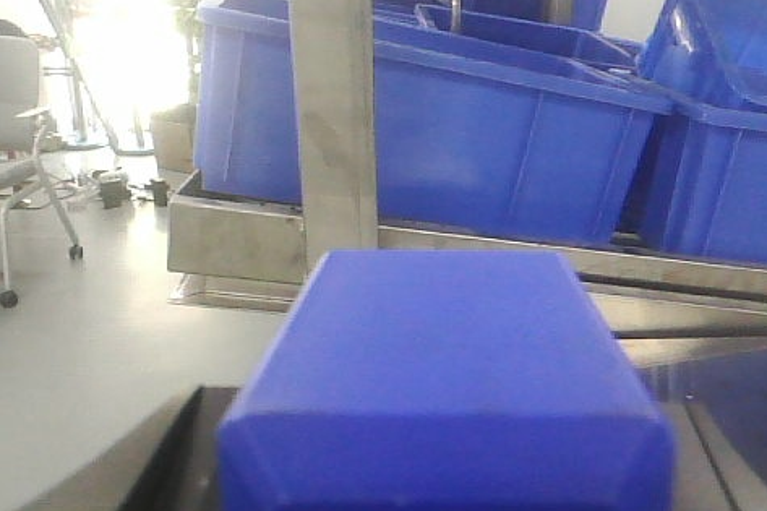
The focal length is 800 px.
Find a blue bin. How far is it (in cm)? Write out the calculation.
Position in the image: (448, 502)
Edges: (220, 472), (670, 477)
Apparent span = √((670 - 220)² + (477 - 472)²) = 450 px
Physical span ≈ 4.2 cm
Distance from the camera = focal length · physical span / apparent span = 800 · 4.2 / 450 = 7.5 cm
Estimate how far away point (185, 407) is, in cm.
10.4
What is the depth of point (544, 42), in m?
1.16
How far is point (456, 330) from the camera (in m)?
0.10
